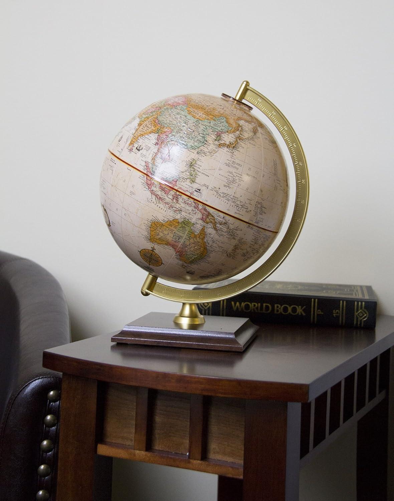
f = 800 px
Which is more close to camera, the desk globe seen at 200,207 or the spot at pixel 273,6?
the desk globe seen at 200,207

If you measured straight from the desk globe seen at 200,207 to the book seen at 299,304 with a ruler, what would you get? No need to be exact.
approx. 0.4 meters

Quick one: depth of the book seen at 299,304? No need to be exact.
approx. 1.4 meters

